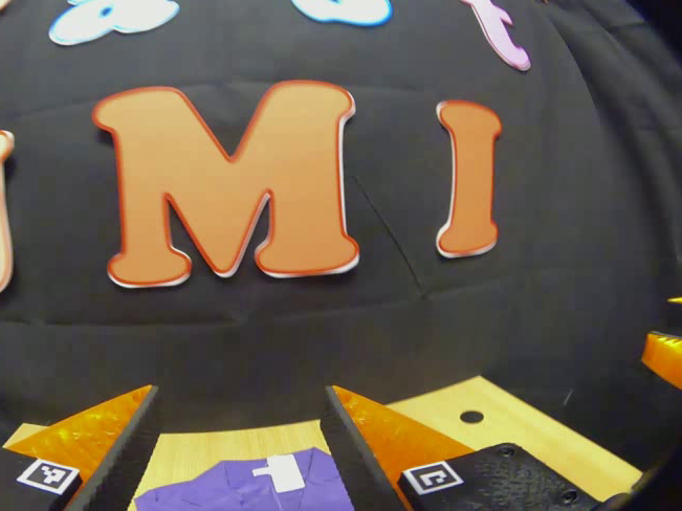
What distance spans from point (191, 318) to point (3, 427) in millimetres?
671

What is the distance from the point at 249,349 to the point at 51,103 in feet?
1.940

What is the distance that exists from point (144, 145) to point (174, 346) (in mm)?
380

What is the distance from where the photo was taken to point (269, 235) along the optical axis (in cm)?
48.9

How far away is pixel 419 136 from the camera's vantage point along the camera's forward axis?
554 millimetres

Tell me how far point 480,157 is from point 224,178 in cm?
49.5

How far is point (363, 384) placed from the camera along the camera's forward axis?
667 millimetres

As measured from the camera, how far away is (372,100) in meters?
0.508

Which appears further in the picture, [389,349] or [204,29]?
[389,349]

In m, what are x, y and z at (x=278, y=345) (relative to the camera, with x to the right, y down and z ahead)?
(-0.104, 0.179, 0.563)

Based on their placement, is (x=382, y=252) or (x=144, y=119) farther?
(x=382, y=252)

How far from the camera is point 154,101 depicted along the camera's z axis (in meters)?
0.383

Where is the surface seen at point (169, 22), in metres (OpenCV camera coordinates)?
(-0.235, -0.441, 0.367)

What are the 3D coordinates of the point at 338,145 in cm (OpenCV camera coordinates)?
(0.5, -19.1, 49.3)

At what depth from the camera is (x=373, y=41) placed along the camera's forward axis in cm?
49.0

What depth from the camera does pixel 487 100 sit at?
609 millimetres

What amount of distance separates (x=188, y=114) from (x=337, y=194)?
26.2 centimetres

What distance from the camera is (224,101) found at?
427 millimetres

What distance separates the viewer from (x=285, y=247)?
1.645 feet

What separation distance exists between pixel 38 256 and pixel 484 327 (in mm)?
950
